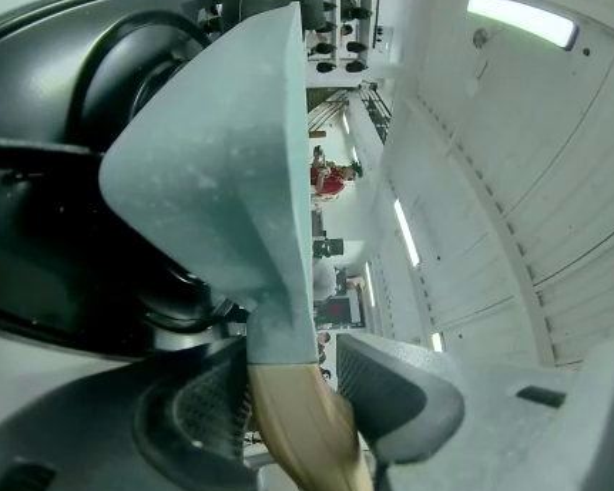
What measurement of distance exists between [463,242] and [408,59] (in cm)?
281.2

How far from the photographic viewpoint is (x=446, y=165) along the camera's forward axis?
8.365 ft

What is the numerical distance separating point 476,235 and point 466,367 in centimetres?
166.7

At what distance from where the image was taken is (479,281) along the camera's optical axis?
2.125 metres

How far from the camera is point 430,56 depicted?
2.247 m

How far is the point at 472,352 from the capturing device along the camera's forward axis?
2.167 m

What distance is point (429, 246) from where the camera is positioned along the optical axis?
10.566ft

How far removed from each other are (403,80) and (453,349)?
4.094 meters

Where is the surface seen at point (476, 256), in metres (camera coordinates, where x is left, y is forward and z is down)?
(-1.969, 2.171, 0.154)

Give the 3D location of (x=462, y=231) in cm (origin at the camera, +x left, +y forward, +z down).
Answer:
(-194.7, 239.7, -15.7)

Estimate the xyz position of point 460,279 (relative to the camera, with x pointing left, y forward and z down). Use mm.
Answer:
(-1982, 2472, 459)

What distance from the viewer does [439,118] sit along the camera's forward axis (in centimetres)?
250.5

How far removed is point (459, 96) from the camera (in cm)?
198.9

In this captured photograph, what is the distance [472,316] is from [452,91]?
2.807 m

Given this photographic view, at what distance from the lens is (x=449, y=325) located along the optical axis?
2.683 m

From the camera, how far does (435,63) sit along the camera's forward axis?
7.283ft
